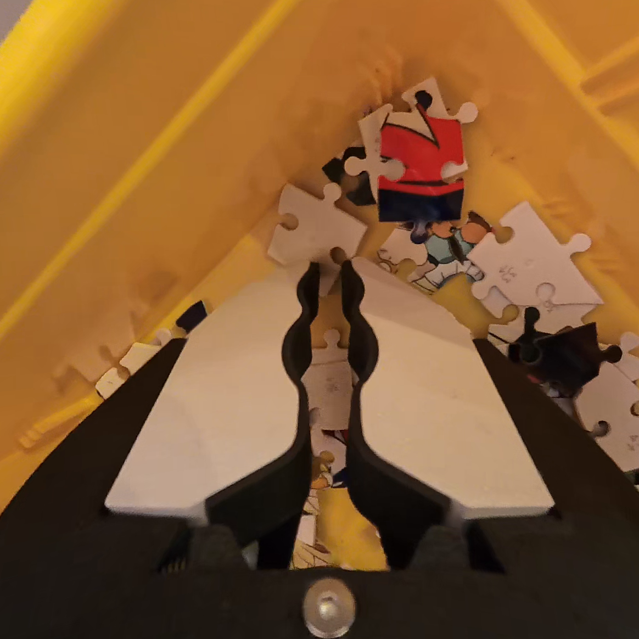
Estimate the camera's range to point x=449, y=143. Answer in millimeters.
123
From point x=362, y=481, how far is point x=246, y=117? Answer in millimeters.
68
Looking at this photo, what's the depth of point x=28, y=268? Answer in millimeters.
72
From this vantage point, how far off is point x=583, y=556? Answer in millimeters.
58
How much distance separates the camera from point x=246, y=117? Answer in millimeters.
82
